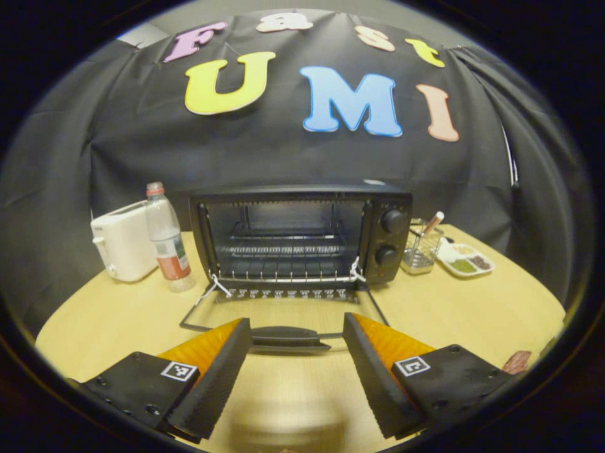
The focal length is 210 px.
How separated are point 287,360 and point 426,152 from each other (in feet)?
2.72

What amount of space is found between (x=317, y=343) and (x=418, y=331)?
0.534 ft

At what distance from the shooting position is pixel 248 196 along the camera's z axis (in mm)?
279

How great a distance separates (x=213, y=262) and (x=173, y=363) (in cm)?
30.2

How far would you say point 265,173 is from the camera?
629 millimetres

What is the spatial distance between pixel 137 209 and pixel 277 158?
0.45 m

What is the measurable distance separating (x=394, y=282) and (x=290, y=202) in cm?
28.6

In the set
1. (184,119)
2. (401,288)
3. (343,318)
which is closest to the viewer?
(343,318)

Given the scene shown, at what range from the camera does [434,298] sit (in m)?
0.30

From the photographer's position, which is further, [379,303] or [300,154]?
[300,154]

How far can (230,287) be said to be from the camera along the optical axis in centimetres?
33.5

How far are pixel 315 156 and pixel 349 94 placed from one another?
1.010ft

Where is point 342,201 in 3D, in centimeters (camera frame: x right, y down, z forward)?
(5.8, -4.2, 28.6)

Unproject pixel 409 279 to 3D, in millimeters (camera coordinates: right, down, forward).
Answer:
(235, 127, 379)

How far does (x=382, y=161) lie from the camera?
24.77 inches

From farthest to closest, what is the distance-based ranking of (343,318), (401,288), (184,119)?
1. (184,119)
2. (401,288)
3. (343,318)

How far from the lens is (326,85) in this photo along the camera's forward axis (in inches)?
21.06

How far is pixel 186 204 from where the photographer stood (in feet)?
2.08

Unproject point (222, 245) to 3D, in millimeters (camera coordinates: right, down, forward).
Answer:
(-160, 42, 380)

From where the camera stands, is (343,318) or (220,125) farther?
(220,125)

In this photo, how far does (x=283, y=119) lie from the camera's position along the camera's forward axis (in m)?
0.57

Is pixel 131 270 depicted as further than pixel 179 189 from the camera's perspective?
No

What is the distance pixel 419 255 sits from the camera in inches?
15.13
